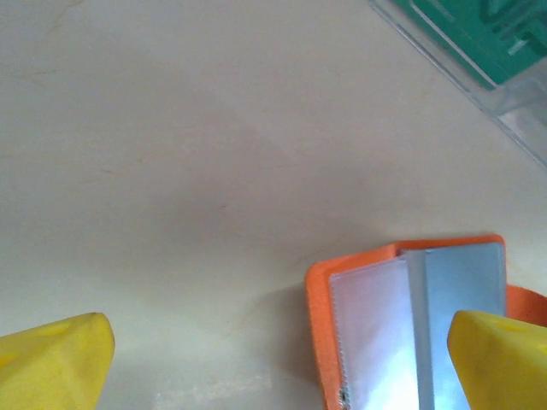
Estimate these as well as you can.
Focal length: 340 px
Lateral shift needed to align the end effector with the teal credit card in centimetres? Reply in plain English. I'd say 11.2 centimetres to the right.
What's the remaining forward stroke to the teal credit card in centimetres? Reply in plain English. Something like 12.2 centimetres.
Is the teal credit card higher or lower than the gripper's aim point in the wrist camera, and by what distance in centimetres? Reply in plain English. Jog 7.5 centimetres up.
